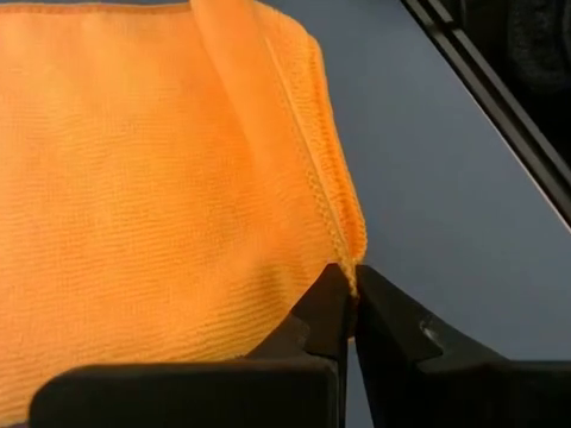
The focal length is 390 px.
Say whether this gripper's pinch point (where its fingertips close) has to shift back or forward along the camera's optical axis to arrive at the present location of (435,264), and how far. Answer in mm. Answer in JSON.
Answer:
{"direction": "forward", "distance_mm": 41}

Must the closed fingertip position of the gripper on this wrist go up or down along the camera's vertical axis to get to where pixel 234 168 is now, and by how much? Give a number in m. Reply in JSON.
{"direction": "up", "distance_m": 0.039}

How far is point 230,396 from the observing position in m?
0.036

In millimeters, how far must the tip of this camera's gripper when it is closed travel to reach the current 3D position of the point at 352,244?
17

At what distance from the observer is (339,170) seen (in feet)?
0.434

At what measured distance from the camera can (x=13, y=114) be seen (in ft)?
0.504

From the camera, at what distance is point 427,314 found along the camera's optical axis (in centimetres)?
7.3

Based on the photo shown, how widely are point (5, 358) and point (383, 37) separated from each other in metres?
0.199

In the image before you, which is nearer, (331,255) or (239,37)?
(331,255)

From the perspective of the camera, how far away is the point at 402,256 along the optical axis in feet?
0.486

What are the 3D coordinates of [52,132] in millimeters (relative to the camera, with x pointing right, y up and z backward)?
(-88, 31, -153)

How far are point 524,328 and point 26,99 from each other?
0.704ft

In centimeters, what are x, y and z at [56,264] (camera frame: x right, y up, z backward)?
(-7.6, -1.7, -13.4)

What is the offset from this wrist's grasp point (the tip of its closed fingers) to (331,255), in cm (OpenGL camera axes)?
(-0.4, 0.7, -1.3)

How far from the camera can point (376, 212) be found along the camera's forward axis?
15.3 centimetres

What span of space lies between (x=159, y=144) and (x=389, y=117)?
99 millimetres

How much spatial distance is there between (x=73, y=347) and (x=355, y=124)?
0.132m

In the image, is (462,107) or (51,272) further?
(462,107)

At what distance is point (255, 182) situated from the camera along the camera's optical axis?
0.152 m

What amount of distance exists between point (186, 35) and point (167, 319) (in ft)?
0.418

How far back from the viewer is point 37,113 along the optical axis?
15.5cm

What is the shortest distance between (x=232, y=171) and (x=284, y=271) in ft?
0.157

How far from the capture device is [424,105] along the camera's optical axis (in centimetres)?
17.7

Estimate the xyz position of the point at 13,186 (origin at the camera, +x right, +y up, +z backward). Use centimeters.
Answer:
(-9.6, 1.0, -14.3)

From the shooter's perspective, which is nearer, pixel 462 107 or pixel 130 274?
pixel 130 274
